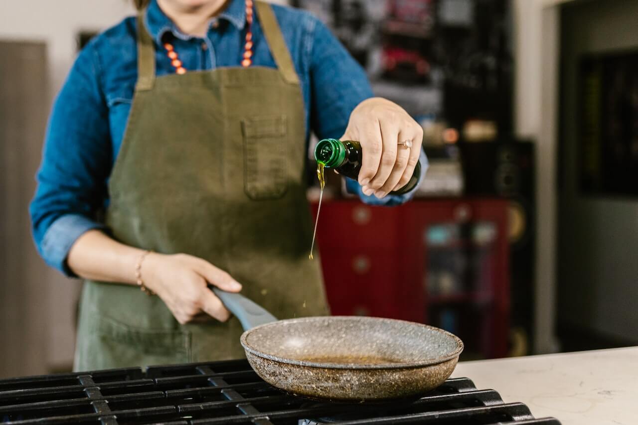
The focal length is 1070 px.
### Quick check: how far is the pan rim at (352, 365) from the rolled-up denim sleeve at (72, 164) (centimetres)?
69.6 cm

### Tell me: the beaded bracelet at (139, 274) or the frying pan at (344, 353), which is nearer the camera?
the frying pan

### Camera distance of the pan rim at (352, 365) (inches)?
41.6 in

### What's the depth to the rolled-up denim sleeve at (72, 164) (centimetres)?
158.0 cm

